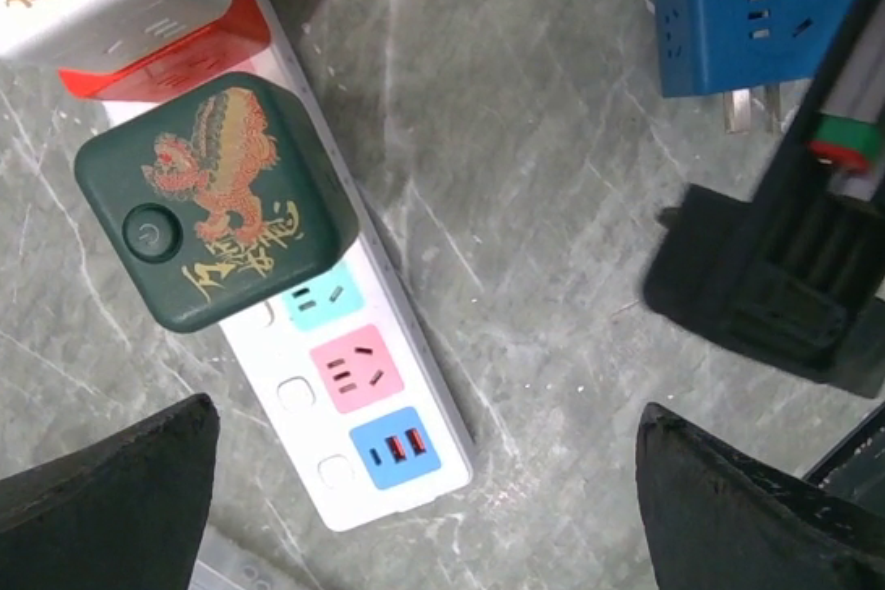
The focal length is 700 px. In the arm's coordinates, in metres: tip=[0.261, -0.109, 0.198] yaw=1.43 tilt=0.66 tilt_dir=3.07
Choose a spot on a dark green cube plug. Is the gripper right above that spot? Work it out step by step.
Dark green cube plug: pixel (211, 187)
Spot straight below the gripper: (464, 275)
Error right in the image ≈ -0.060 m
Error up in the image ≈ 0.045 m
Image right, in the arm's axes = (cos(yaw), sin(yaw)) = (cos(1.43), sin(1.43)) = (0.140, 0.990)
Image up, in the arm's axes = (-sin(yaw), cos(yaw)) = (-0.990, 0.140)
Move = error right × image right + error up × image up = -0.060 × (0.140, 0.990) + 0.045 × (-0.990, 0.140) = (-0.053, -0.053) m
New position = tip + move = (0.261, -0.109) + (-0.053, -0.053) = (0.208, -0.162) m
Distance to move = √((-0.053)² + (-0.053)²) = 0.075 m
Lined up (within 0.02 m)? 0.075 ≥ 0.02, so no
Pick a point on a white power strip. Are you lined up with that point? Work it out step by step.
White power strip: pixel (378, 454)
Spot straight below the gripper: (464, 275)
Error right in the image ≈ -0.038 m
Error up in the image ≈ -0.081 m
Image right, in the arm's axes = (cos(yaw), sin(yaw)) = (cos(1.43), sin(1.43)) = (0.140, 0.990)
Image up, in the arm's axes = (-sin(yaw), cos(yaw)) = (-0.990, 0.140)
Move = error right × image right + error up × image up = -0.038 × (0.140, 0.990) + (-0.081) × (-0.990, 0.140) = (0.075, -0.049) m
New position = tip + move = (0.261, -0.109) + (0.075, -0.049) = (0.336, -0.158) m
Distance to move = √(0.075² + (-0.049)²) = 0.090 m
Lined up (within 0.02 m)? 0.090 ≥ 0.02, so no
